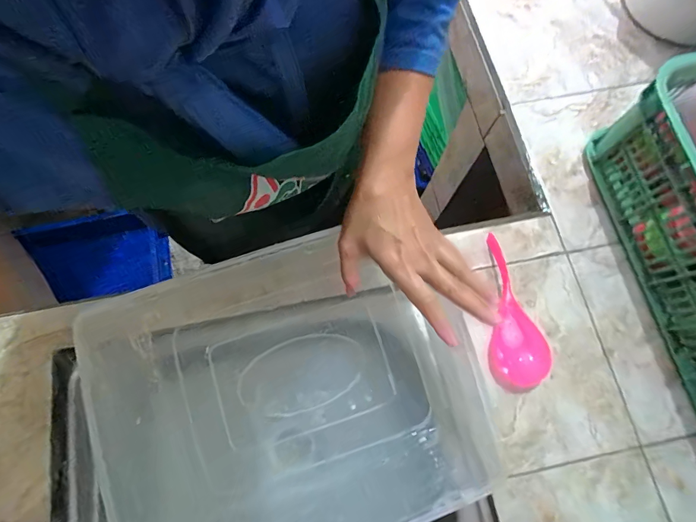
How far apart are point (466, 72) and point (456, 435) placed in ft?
1.978

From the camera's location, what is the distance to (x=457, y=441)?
0.432m

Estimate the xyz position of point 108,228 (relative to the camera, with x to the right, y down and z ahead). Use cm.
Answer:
(-22.2, -3.1, 32.6)

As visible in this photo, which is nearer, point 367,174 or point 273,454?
point 367,174

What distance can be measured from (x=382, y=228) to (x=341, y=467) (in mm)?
302

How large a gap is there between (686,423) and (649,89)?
0.403 meters

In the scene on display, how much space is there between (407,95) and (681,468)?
537mm

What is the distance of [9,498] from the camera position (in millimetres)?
391

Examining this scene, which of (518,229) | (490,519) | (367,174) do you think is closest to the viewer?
(367,174)

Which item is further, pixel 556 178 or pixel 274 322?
pixel 556 178

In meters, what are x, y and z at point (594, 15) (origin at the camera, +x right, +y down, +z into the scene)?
(0.423, -0.422, 0.603)

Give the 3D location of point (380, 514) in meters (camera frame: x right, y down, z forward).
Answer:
(0.037, 0.285, 0.395)

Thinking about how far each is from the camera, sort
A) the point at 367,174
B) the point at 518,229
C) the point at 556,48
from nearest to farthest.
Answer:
the point at 367,174 < the point at 518,229 < the point at 556,48

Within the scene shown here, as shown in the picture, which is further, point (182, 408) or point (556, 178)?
point (556, 178)

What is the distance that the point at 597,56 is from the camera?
586mm

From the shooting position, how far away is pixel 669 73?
395mm

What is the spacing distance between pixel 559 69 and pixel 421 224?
45.9cm

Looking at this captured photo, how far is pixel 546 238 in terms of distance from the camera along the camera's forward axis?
0.496 metres

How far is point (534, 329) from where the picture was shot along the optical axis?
441 mm

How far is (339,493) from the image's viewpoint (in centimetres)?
40.6

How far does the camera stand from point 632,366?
0.446m

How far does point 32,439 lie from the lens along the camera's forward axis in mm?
411

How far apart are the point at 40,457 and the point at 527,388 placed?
581 mm
